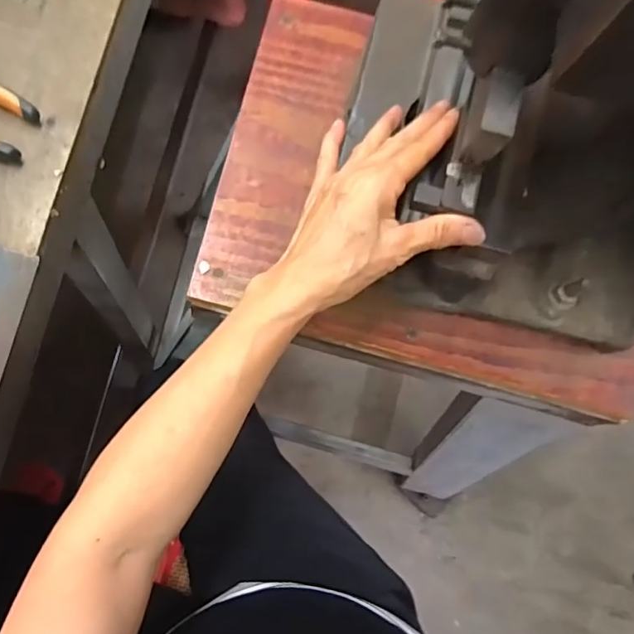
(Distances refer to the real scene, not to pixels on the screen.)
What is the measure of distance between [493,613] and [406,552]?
22.1cm

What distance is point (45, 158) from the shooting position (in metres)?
0.416

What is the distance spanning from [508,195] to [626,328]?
0.543 ft

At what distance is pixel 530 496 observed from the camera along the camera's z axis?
1123 mm

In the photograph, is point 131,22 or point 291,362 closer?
point 131,22

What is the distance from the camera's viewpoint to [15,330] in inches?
14.51

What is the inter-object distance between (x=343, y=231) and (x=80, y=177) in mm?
259

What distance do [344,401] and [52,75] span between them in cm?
83.1

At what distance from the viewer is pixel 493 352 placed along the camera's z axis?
1.574 ft

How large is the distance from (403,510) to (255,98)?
0.838 m

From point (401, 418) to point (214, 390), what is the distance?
833mm

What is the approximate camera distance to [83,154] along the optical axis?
444 millimetres

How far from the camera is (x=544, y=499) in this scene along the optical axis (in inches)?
44.41

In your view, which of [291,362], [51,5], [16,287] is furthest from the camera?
[291,362]

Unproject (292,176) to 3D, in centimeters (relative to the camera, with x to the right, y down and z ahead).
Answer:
(-2.8, -12.0, 49.0)

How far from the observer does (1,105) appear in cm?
41.2

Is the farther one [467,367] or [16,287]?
[467,367]

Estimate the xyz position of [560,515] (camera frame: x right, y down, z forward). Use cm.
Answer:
(50.1, 42.8, 112.9)

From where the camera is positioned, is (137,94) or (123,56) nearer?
(123,56)

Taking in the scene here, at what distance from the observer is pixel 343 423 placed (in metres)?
1.115

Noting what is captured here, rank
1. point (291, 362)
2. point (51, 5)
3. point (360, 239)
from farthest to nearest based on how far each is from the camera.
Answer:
1. point (291, 362)
2. point (51, 5)
3. point (360, 239)

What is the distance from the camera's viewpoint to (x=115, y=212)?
1.141 m

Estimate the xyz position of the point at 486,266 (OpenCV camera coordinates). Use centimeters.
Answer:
(11.6, -3.1, 41.2)
